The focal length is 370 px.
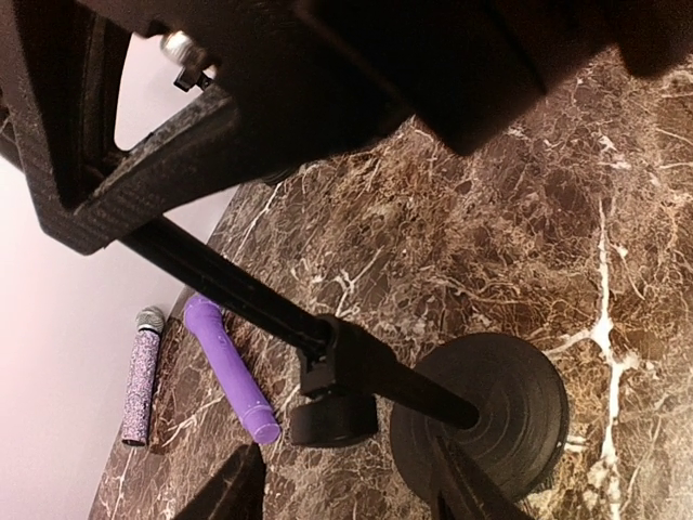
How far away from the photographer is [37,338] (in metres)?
0.437

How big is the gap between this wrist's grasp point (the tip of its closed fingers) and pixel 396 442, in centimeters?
14.9

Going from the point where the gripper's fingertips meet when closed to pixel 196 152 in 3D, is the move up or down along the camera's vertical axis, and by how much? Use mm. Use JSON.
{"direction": "up", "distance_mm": 69}

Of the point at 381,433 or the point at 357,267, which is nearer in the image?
the point at 381,433

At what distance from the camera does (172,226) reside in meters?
0.083

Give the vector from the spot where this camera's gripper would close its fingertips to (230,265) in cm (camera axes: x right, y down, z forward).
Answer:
(-3.0, -5.3, 0.2)

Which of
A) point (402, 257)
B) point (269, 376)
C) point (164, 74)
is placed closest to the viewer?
point (402, 257)

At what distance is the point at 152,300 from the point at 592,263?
2.022 ft

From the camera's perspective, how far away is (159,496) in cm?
35.0

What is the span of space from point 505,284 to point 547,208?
7.0 centimetres

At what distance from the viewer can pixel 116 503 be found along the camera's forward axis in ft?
1.309

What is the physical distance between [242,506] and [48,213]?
7.5cm

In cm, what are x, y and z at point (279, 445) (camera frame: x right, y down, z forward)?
(-5.0, 15.9, 29.1)

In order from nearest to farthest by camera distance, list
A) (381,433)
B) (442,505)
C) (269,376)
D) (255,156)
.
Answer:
(255,156) < (442,505) < (381,433) < (269,376)

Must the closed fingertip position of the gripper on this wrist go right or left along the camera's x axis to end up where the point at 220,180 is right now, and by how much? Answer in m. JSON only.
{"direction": "left", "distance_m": 0.020}

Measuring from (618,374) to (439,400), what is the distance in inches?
4.49

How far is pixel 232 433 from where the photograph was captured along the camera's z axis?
334 millimetres

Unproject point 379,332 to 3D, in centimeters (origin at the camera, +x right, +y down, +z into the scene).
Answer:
(3.3, 5.6, 29.3)

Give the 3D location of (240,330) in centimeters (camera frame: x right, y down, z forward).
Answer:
(-11.2, 8.0, 41.6)

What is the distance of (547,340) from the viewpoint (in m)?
0.202

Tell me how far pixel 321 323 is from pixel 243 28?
0.093m

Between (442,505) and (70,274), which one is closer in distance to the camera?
(442,505)

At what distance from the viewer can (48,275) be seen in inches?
17.90

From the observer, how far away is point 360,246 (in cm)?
36.2

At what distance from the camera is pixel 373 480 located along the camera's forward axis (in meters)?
0.224

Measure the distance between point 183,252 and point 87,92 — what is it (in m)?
0.044

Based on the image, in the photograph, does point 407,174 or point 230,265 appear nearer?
point 230,265
